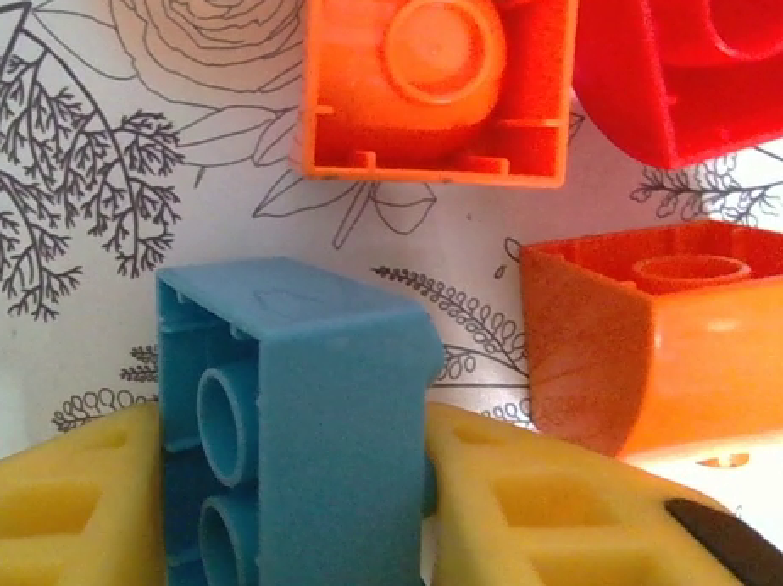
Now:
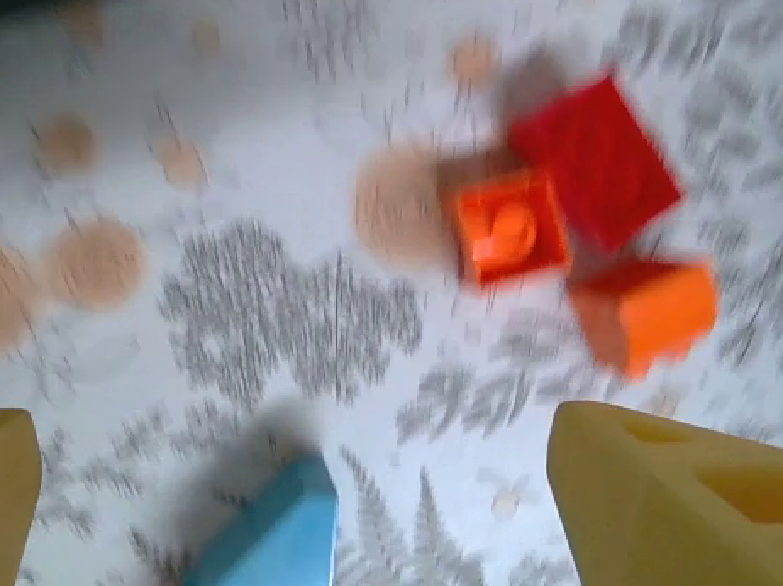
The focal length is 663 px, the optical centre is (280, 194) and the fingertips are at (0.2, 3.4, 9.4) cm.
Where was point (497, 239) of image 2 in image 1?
[391, 67]
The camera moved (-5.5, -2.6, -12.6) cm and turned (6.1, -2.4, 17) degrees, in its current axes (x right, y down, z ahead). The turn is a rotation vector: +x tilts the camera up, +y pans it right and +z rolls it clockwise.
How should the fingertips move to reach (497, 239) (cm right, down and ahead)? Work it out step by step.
Same point in image 1: (391, 67)
Lens distortion: small
Corrected for the turn = (391, 67) rotated by (-6.1, 2.4, -17) degrees = (386, 107)
Disparity in y = 107 − 239 = -132 px
Pixels from centre = 107 − 194 = -87 px
Depth = (focal length × move down − pixels from centre × move ahead) ÷ disparity = (663 × (-2.6) − (-87) × (-12.6)) ÷ (-132) = (-1723.8 − 1096.2) ÷ (-132) = -2820 ÷ (-132) = 21.4 cm
Right of the camera = (x − centre x) × depth ÷ focal length = (497 − 280) × 21.4 ÷ 663 = 7.0 cm
Down from the camera = (y − centre y) × depth ÷ focal length = (239 − 194) × 21.4 ÷ 663 = 1.5 cm
Offset = (right, down, depth) − fingertips = (7.0, 1.5, 21.4) − (0.2, 3.4, 9.4) = (6.8, -1.9, 12.0) cm
Is that point where the fingertips would close? no
